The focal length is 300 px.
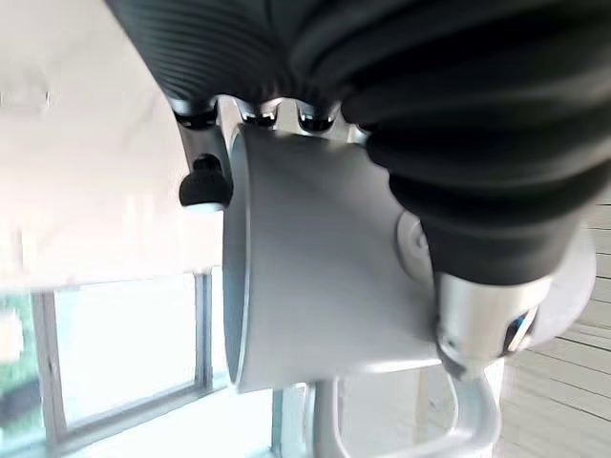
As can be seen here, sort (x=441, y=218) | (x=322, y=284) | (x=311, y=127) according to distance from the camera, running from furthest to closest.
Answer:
1. (x=311, y=127)
2. (x=322, y=284)
3. (x=441, y=218)

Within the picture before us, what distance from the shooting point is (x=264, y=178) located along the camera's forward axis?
8.5cm

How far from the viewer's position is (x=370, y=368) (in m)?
0.10

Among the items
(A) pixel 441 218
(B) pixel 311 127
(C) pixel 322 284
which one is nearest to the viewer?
(A) pixel 441 218

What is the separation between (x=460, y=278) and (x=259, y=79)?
7.1cm

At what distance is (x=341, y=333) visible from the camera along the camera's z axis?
0.279ft

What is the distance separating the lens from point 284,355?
8.5 centimetres

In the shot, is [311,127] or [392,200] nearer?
[392,200]

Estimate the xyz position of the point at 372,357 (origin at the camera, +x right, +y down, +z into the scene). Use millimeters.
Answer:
(19, 34, 91)

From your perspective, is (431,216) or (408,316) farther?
(408,316)

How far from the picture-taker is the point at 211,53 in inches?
2.65

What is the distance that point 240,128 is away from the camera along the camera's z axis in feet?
0.31

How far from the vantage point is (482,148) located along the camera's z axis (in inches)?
1.90

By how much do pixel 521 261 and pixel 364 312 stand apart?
0.133 ft

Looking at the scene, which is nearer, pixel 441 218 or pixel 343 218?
pixel 441 218

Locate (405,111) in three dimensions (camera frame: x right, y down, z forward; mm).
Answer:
(17, -24, 53)

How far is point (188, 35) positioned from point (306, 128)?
0.08m

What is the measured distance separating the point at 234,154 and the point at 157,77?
4.4 cm

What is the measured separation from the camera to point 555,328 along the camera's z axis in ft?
0.36

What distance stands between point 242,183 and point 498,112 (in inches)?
3.93

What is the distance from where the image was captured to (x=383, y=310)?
8.7 centimetres

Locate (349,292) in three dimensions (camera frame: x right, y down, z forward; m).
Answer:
(0.011, 0.013, 0.083)

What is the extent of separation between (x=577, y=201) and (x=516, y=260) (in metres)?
0.01
